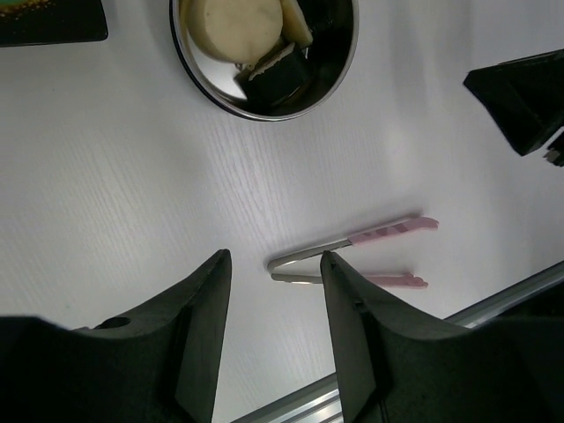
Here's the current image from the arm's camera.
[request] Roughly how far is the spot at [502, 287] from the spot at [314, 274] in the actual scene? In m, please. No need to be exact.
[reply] ~0.28 m
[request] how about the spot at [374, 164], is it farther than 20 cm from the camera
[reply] yes
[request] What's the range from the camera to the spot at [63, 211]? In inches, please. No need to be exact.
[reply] That's 10 in.
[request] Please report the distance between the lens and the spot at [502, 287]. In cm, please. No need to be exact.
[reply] About 45 cm from the camera.
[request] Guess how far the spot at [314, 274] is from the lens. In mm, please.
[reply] Roughly 347 mm.
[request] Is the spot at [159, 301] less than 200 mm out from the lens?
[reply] yes
